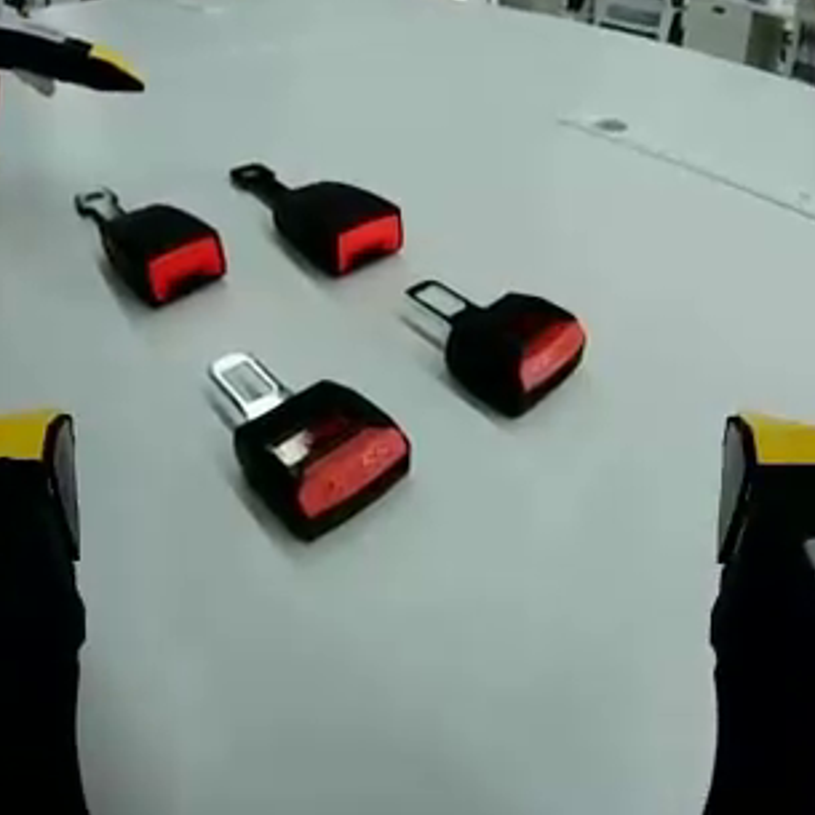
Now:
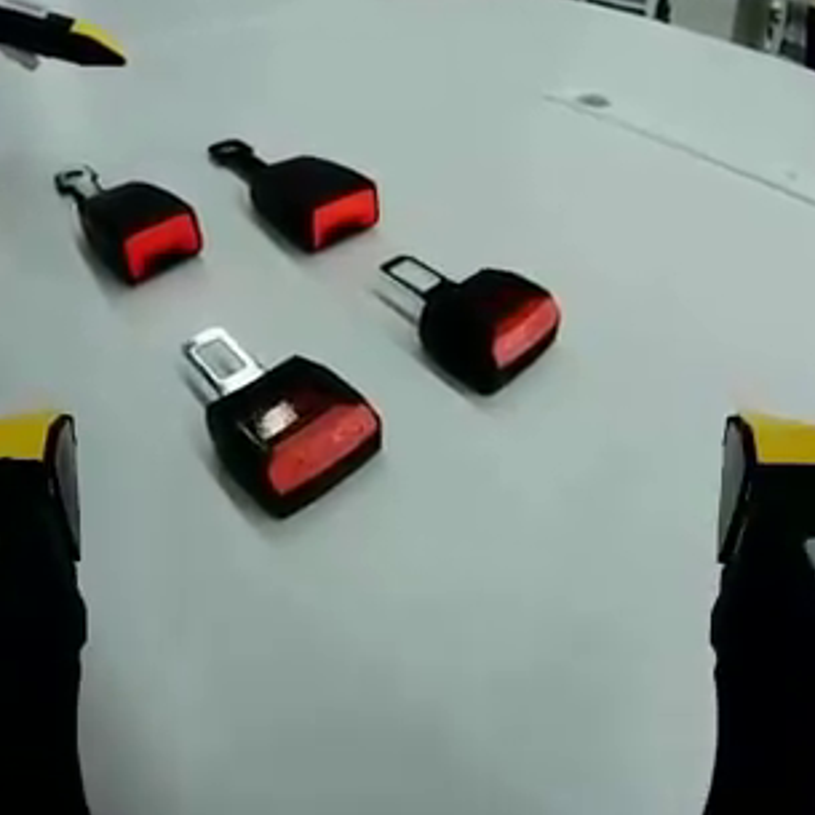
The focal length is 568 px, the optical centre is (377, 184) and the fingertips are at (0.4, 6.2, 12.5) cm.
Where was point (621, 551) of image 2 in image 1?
[642, 569]
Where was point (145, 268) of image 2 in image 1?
[168, 291]
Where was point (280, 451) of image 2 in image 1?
[310, 475]
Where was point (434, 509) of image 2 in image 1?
[461, 530]
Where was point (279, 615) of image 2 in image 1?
[304, 636]
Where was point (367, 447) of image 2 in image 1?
[396, 470]
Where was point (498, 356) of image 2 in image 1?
[525, 380]
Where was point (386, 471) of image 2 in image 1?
[414, 494]
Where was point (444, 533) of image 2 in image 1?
[472, 554]
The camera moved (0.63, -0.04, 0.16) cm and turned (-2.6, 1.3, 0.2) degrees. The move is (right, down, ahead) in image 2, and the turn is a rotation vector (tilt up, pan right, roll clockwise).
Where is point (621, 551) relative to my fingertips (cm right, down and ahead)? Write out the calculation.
Match in image 1: (642, 569)
Lens distortion: too large to triangulate
Depth by eye: about 16.0 cm
Right of the camera: about 8.8 cm
Down from the camera: about 13.3 cm
From the fingertips = (right, down, depth) - fingertips = (8.8, 13.3, 16.0) - (0.4, 6.2, 12.5) = (8.4, 7.1, 3.5) cm
Between the fingers? no
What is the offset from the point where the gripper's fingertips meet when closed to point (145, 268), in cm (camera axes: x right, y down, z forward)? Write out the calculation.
Match in image 1: (168, 291)
Lens distortion: too large to triangulate
Depth by eye: about 28.3 cm
Right of the camera: about -12.4 cm
Down from the camera: about 4.5 cm
From the fingertips = (right, down, depth) - fingertips = (-12.4, 4.5, 28.3) - (0.4, 6.2, 12.5) = (-12.8, -1.7, 15.8) cm
Between the fingers? no
